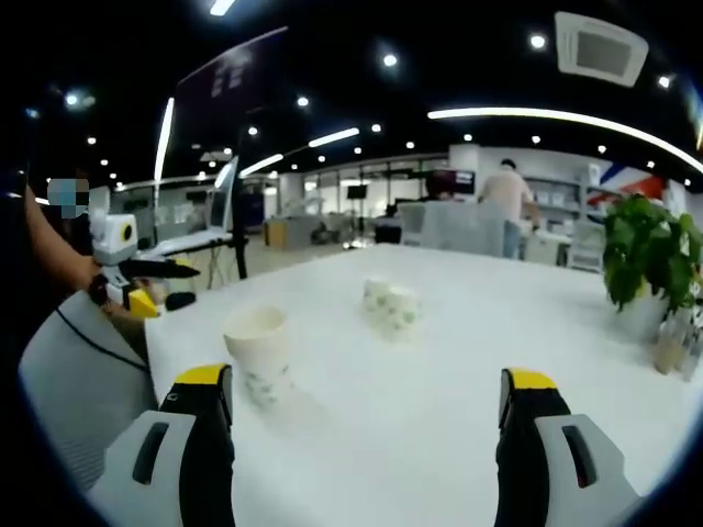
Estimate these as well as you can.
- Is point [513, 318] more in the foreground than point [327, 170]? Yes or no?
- Yes.
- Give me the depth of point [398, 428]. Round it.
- Looks like 19 centimeters.
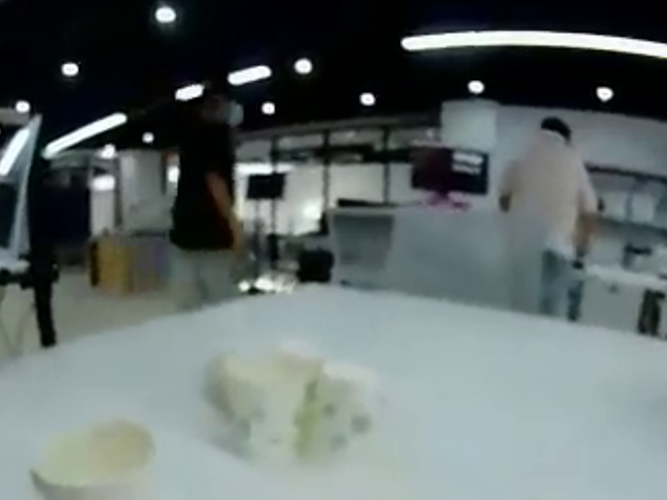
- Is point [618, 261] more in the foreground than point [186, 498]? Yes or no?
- No.
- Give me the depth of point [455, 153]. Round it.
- Looks like 303 centimeters.
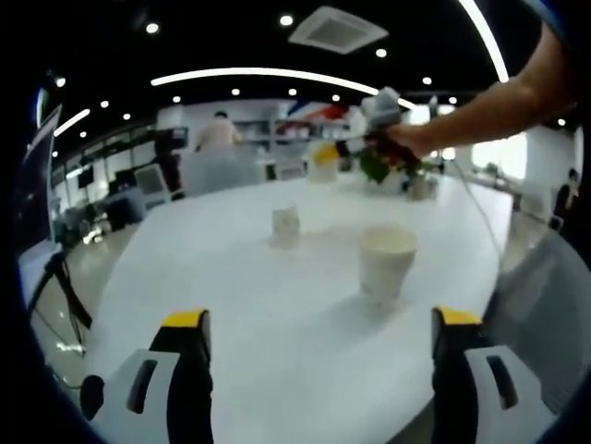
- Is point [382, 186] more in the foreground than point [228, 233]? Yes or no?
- No.
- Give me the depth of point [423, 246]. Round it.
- Looks like 41 centimeters.
